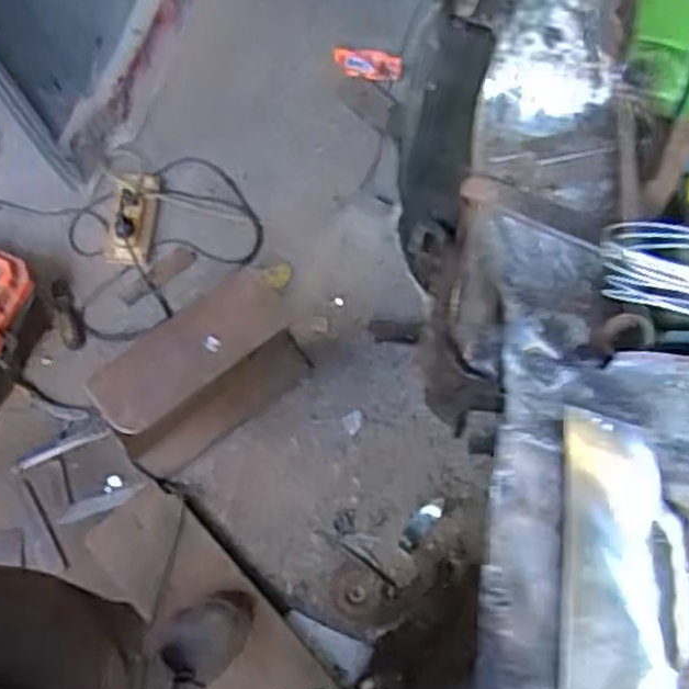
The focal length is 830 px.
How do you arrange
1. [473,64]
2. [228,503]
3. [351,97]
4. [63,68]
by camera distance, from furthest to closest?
[351,97], [63,68], [228,503], [473,64]

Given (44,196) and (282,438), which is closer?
(282,438)

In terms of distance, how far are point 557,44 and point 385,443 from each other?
97.3cm

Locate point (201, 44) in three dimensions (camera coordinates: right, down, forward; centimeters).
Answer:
(-31.3, -65.4, 182.4)

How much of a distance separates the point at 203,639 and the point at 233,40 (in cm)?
128.0

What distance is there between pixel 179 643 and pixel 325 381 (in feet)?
1.750

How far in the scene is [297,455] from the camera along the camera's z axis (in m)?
1.492

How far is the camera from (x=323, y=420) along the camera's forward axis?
152.0 centimetres

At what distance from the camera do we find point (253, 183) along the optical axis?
1762 millimetres

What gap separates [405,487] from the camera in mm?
1478

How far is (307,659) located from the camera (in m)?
1.268

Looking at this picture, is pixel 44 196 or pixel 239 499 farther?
pixel 44 196

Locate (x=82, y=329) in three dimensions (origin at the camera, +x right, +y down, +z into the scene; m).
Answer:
(-0.499, -0.028, 1.579)

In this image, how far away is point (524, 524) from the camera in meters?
0.430

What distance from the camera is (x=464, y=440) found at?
153.3cm

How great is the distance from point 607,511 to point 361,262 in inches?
50.01

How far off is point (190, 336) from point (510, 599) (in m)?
0.964

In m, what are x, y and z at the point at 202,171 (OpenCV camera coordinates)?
(-0.300, -0.364, 1.756)

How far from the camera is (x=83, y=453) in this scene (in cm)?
147.4

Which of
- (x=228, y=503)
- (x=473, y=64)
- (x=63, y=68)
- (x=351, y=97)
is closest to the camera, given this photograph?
(x=473, y=64)

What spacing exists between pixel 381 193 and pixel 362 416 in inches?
19.55

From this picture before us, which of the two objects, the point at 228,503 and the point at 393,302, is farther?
the point at 393,302

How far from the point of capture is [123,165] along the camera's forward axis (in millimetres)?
1753
